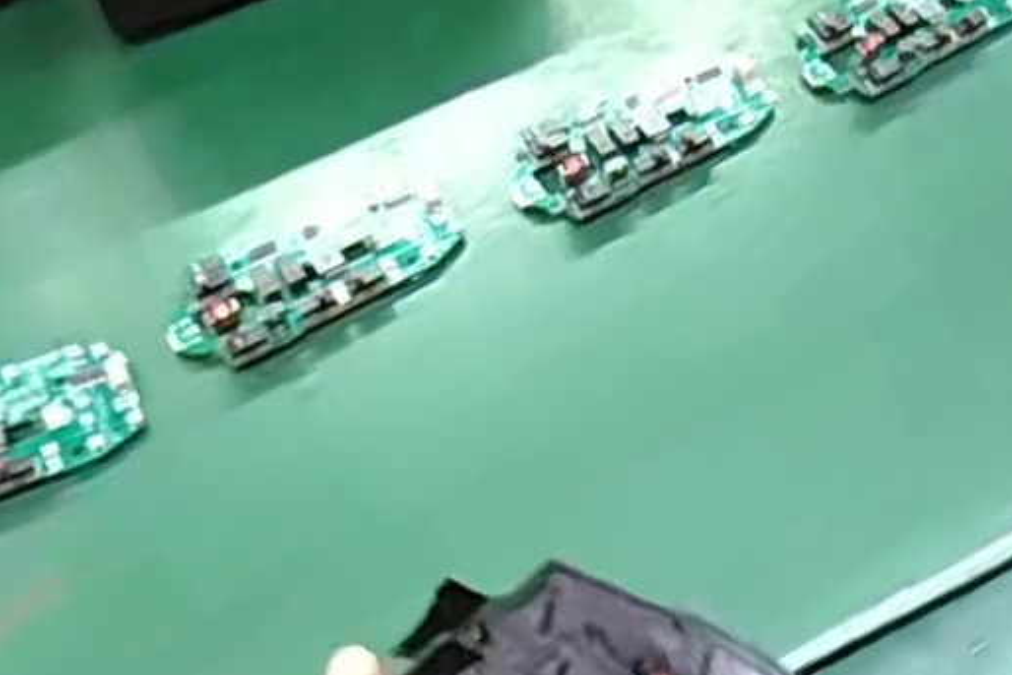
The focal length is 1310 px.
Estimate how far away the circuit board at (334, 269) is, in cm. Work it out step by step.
Opposite edges: (166, 339), (447, 208)
True size: about 10.1 cm
Size in the image = sqrt((447 - 166)^2 + (339 - 208)^2) = 310 px
Depth = focal length * true size / size in the image = 1310 * 10.1 / 310 = 42.7 cm
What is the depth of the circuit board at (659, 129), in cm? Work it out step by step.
Opposite edges: (511, 201), (762, 76)
True size: about 9.7 cm
Size in the image = sqrt((762 - 511)^2 + (201 - 76)^2) = 280 px
Depth = focal length * true size / size in the image = 1310 * 9.7 / 280 = 45.4 cm
